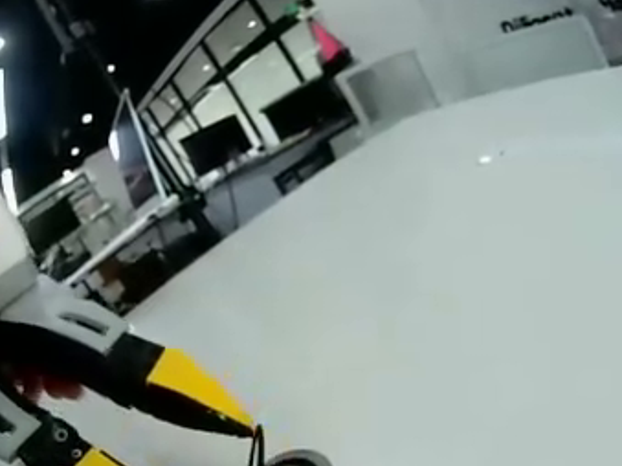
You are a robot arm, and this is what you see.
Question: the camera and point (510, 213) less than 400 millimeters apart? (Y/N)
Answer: Y

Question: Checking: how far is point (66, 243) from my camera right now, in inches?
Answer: Roughly 127.0 inches from the viewpoint.

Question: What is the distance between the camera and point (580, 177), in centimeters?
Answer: Roughly 28.3 centimeters from the viewpoint.

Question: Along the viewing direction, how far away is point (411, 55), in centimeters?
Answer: The depth is 156.6 centimeters.

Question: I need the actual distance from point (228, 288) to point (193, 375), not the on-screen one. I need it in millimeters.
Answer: The distance is about 300 millimeters.

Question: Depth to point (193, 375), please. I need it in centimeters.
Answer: Roughly 14.0 centimeters from the viewpoint.

